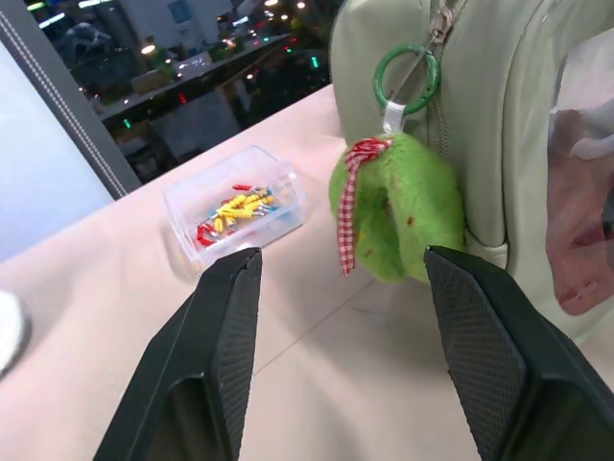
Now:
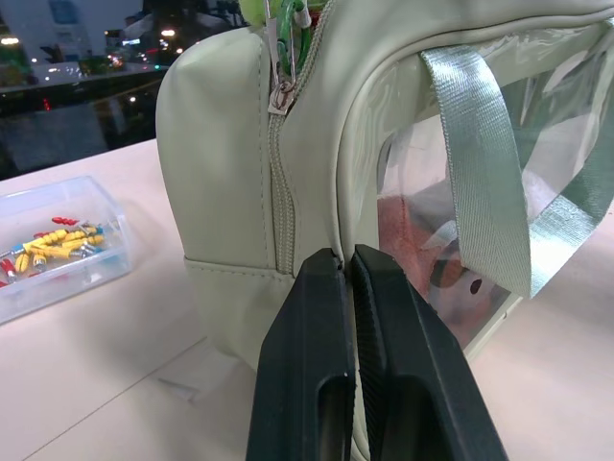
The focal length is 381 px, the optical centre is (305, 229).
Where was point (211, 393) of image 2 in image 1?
[406, 312]
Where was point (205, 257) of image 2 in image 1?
hidden
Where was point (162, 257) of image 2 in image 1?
[328, 207]
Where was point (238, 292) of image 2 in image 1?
hidden
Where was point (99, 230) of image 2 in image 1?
[268, 191]
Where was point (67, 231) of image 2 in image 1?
[245, 196]
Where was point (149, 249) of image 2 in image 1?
[314, 202]
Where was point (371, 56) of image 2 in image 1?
out of view
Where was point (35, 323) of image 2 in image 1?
hidden
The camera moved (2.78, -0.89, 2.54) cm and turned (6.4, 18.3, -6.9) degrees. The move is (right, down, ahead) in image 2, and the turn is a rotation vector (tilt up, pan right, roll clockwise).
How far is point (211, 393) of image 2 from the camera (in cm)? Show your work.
In image 1: (406, 312)
Lens distortion: small
Corrected for the turn = (406, 312) rotated by (-6.4, -18.3, 6.9) degrees = (270, 359)
Disparity in x = 270 − 211 = 59 px
Pixels from centre = 270 − 305 = -35 px
Depth = (focal length × move right − pixels from centre × move ahead) / disparity = (381 × 2.78 − (-35) × 2.54) / 59 = (1059.18 − (-88.9)) / 59 = 1148.08 / 59 = 19.5 cm
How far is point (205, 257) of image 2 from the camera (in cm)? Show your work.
In image 1: hidden, so can't triangulate
Depth by eye ≈ 16.0 cm
